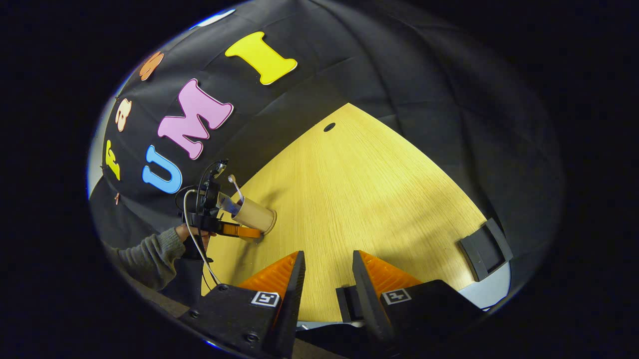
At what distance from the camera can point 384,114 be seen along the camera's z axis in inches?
22.90

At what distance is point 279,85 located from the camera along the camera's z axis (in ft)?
1.657

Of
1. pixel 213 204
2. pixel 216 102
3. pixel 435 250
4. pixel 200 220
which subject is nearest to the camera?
pixel 435 250

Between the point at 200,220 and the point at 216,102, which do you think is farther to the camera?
the point at 216,102

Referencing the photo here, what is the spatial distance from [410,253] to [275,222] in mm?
355

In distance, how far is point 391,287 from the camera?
0.077 meters

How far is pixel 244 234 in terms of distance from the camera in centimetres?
36.9

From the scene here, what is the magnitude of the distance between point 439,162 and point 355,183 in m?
0.517

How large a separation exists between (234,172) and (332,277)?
790 millimetres

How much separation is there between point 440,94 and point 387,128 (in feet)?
0.964

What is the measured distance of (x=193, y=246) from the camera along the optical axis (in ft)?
0.865

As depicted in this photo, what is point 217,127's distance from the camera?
22.26 inches

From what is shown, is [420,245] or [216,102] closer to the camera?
[420,245]

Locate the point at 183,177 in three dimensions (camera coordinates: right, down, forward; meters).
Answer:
(-0.793, -0.042, 0.674)

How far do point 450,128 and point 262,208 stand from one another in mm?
702

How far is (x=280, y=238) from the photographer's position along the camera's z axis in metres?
0.367

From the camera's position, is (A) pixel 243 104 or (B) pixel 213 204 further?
(A) pixel 243 104

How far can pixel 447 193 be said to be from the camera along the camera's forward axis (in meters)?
0.170

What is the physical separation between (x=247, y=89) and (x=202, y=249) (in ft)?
2.079

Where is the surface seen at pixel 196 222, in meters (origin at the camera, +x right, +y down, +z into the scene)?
(-0.275, 0.095, 0.267)

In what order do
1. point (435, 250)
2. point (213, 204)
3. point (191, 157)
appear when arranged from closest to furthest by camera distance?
point (435, 250) < point (213, 204) < point (191, 157)

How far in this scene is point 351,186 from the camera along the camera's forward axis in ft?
1.024

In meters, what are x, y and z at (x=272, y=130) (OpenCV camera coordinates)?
(-0.216, -0.274, 0.667)
